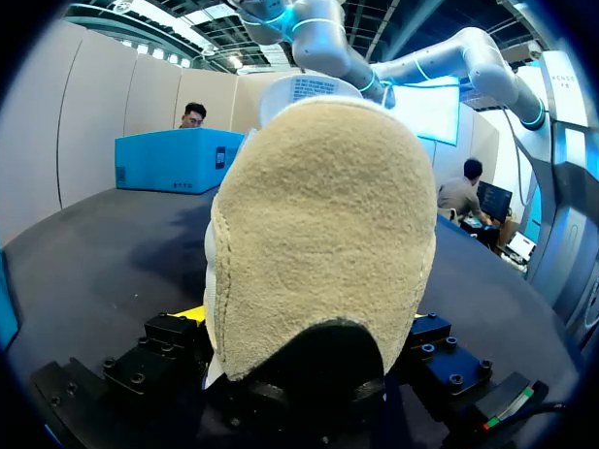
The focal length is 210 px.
**Question:** Checking: how far is the spot at pixel (146, 270) from my camera right now? Report lengths in centimetres.
**Answer:** 14.8 centimetres

**Question:** I'm trying to tell which is farther from the camera, the spot at pixel (415, 255) or the spot at pixel (141, 125).
**Answer:** the spot at pixel (141, 125)

**Question:** Compared with the spot at pixel (230, 93), is the spot at pixel (232, 182) closer to the camera? (yes/no)
**Answer:** yes

**Question:** how far away is the spot at pixel (153, 262) from the camera in this shot
Report lengths in centimetres.
**Answer:** 16.2 centimetres

**Question:** Compute the depth of the spot at pixel (462, 296) in camera coordinates. Report lengths in centimetres.
**Answer:** 16.4 centimetres

